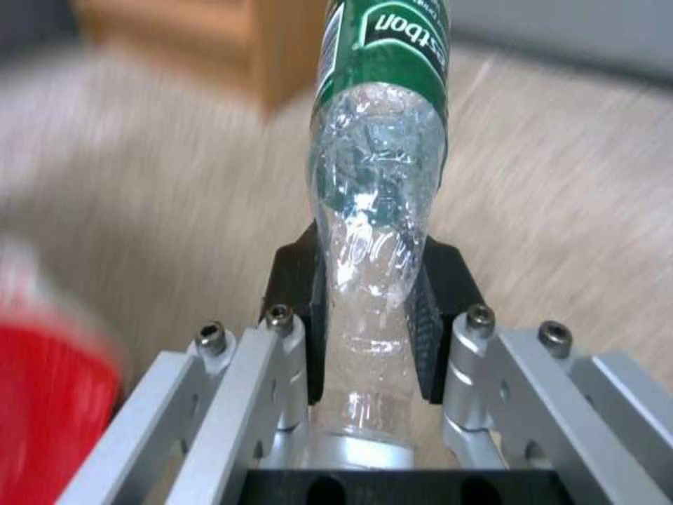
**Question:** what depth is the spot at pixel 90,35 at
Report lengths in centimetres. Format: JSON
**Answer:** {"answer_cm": 55.7}

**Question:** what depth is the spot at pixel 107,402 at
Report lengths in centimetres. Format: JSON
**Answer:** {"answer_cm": 15.8}

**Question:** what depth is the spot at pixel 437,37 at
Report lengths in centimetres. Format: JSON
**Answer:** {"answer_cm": 12.1}

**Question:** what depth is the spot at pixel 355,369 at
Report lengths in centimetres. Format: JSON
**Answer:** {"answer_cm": 10.5}

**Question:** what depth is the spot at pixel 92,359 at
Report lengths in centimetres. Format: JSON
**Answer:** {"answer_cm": 15.9}

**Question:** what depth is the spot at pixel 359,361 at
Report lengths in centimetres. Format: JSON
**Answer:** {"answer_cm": 10.5}

